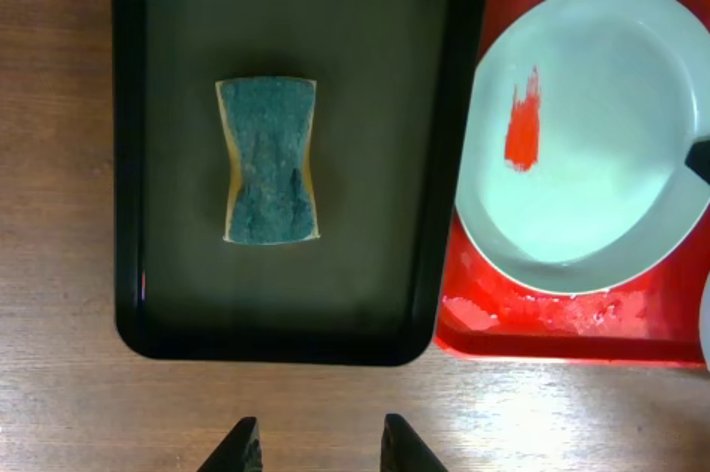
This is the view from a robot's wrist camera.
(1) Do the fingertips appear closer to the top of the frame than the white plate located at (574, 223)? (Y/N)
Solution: N
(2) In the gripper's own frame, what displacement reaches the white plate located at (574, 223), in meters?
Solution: 0.169 right, 0.043 down, 0.237 forward
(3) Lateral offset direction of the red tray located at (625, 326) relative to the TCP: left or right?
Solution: right
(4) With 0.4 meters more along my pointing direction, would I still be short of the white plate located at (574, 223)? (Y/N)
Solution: N
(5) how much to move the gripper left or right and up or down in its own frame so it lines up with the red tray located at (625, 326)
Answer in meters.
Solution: 0.221 right, 0.121 down
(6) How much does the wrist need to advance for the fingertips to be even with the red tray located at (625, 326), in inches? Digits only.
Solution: 9.1
